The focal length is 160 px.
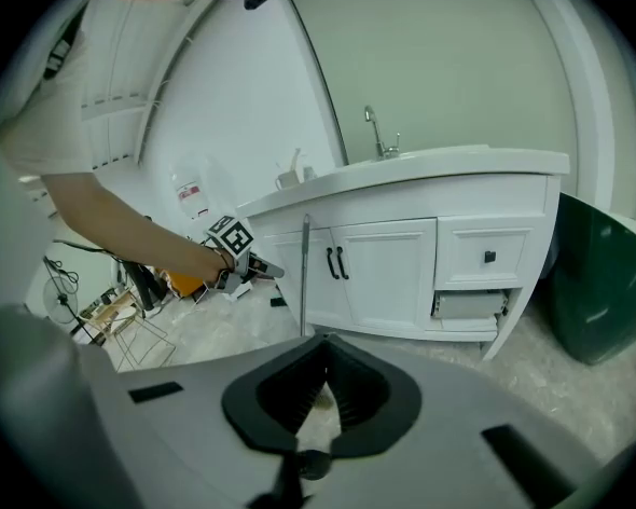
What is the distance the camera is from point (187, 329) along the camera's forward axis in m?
1.291

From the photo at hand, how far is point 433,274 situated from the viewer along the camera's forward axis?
40.6 cm

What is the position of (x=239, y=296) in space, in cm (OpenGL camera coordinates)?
(-79.5, -41.8, -154.6)

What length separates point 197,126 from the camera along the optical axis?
3.584ft

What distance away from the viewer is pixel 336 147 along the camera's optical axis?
2.719ft

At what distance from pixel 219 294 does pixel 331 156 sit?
179.5 cm

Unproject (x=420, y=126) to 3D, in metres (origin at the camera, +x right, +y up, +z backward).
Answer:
(0.528, 0.673, -0.630)

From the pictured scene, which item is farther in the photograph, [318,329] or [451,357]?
[318,329]

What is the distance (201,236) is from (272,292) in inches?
32.23

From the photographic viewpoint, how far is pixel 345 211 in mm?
433

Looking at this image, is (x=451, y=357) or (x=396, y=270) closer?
(x=396, y=270)

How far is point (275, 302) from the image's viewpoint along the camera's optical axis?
1.257m

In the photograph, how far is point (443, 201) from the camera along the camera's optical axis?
30.4 centimetres

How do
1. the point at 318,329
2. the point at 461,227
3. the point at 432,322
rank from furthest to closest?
1. the point at 318,329
2. the point at 432,322
3. the point at 461,227

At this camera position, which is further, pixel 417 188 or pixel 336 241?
pixel 336 241

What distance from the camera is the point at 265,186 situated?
109.8 centimetres

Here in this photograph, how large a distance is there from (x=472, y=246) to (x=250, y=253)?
1.766 feet

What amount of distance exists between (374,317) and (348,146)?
928mm

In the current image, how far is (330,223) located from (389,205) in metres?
0.176

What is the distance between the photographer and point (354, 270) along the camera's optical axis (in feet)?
1.720

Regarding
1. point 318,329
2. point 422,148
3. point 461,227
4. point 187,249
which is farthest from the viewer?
point 318,329

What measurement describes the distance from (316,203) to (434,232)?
328 mm

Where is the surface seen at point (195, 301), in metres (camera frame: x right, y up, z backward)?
(-1.471, -0.554, -1.669)
